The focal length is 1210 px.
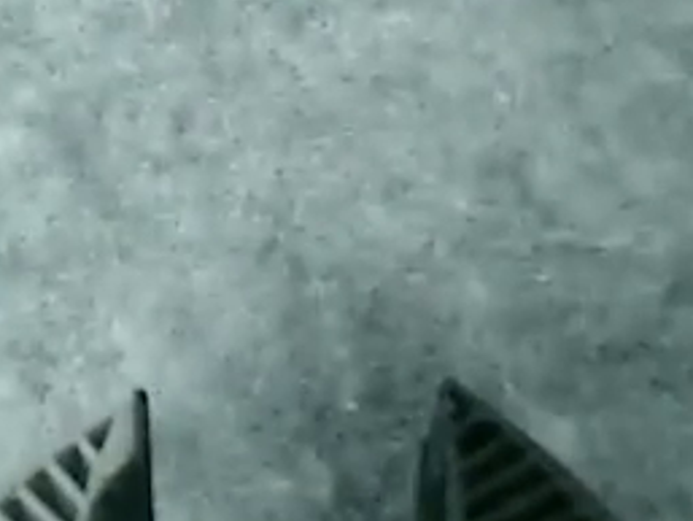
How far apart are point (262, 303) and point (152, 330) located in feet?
0.05

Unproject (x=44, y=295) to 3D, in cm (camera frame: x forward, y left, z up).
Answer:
(15.5, 3.9, -0.5)

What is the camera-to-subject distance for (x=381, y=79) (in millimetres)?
154

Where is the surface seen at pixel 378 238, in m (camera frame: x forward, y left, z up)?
(0.149, -0.004, 0.003)

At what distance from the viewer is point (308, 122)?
154 millimetres

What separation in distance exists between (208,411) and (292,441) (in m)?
0.01

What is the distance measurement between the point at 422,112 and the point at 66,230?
1.90 inches

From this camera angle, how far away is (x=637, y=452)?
0.14 meters

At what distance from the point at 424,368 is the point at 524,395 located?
1.2 centimetres

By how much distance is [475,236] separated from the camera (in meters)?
0.15

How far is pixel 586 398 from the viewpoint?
0.14m

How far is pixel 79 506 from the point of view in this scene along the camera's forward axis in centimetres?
10.8

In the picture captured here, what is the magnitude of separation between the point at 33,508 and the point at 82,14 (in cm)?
7.9

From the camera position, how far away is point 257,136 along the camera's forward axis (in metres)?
0.15

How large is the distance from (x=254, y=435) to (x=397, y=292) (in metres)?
0.03

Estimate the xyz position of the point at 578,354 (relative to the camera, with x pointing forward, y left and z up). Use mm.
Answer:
(143, -27, -11)

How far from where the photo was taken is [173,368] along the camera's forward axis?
150 mm

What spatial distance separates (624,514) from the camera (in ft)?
0.45
